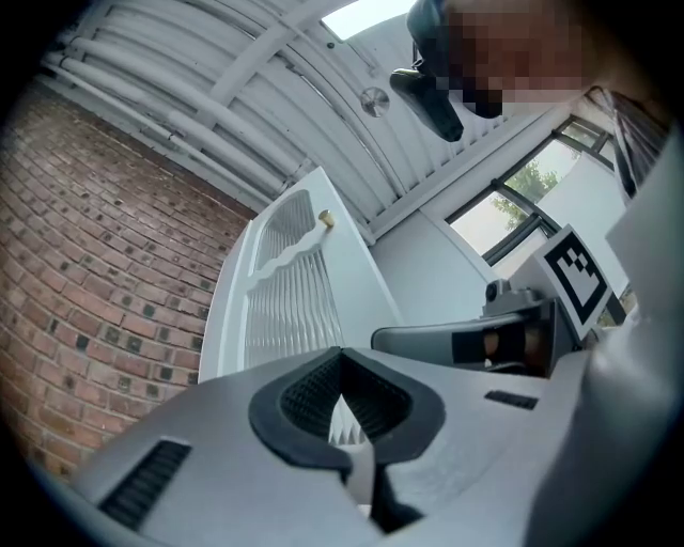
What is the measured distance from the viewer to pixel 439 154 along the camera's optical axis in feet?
4.54

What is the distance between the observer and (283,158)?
862 millimetres

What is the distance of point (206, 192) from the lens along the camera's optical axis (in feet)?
2.55

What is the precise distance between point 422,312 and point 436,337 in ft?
4.46

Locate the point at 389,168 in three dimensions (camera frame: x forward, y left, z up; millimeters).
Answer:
(1430, -481, 1050)

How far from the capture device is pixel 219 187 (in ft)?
2.93

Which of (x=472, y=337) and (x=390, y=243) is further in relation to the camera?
(x=390, y=243)

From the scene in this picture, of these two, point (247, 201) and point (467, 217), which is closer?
point (247, 201)

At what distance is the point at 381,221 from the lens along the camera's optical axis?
70.85 inches

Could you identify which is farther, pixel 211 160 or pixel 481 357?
pixel 211 160

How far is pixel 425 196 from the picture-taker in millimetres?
1547

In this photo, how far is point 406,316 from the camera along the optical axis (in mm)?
1330

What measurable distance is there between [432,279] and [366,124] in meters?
1.47

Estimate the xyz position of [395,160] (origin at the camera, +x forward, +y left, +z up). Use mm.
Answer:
(1386, -542, 1118)

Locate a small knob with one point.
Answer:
(326, 218)

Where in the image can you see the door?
(288, 299)

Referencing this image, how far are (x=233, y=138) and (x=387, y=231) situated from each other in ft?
5.83

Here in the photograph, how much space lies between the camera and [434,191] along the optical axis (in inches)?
59.68

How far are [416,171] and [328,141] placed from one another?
0.99 m
